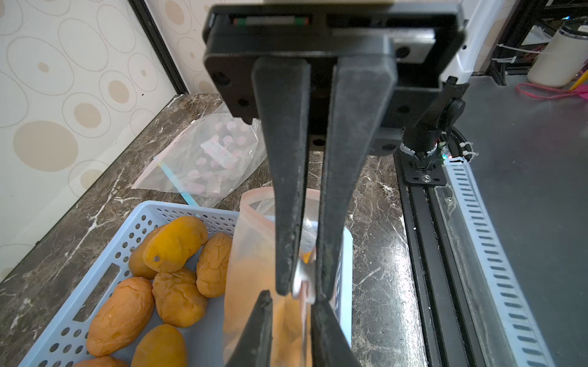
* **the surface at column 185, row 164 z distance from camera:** 50.5 cm
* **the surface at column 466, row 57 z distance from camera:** 29.1 cm
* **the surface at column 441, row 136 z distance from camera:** 38.1 cm
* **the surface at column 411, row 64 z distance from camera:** 8.7 cm
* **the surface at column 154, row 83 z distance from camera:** 70.4 cm
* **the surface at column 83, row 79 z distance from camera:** 51.4 cm
